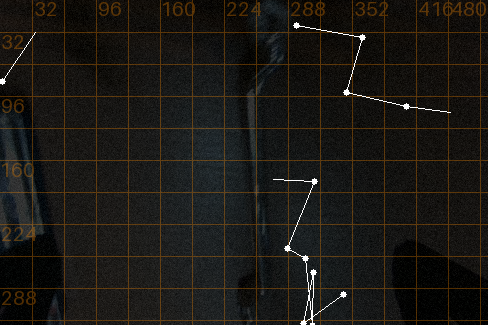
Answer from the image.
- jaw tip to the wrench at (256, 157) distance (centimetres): 6.2
